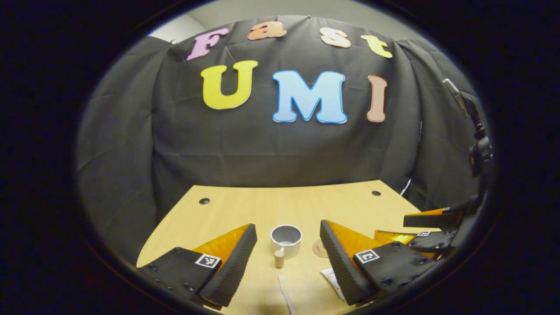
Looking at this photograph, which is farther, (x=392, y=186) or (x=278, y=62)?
(x=392, y=186)

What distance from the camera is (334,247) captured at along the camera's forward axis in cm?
8.3

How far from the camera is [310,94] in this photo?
61.9cm

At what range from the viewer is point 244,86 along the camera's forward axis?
61.9 centimetres

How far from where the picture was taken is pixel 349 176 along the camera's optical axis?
758mm

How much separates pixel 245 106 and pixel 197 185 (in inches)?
24.01

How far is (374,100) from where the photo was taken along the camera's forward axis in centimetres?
56.8

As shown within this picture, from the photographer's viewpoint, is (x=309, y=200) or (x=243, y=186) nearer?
(x=309, y=200)

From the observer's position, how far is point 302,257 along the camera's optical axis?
32.0 cm

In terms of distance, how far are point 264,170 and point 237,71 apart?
645 millimetres

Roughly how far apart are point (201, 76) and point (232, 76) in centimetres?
20.9

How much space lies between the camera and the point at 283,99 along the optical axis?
0.632 metres

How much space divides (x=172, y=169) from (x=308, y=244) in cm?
92.3

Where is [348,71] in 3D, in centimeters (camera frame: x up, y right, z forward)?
(54.1, 36.8, 54.1)

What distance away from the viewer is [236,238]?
10.1 cm

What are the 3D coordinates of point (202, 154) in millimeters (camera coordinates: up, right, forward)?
(41, -449, 716)

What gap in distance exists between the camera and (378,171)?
2.459 feet

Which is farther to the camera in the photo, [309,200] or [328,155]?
[328,155]

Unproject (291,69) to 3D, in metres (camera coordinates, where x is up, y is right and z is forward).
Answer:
(0.537, 0.056, 0.586)

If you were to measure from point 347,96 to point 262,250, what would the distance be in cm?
85.8

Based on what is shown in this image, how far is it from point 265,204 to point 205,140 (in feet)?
1.665
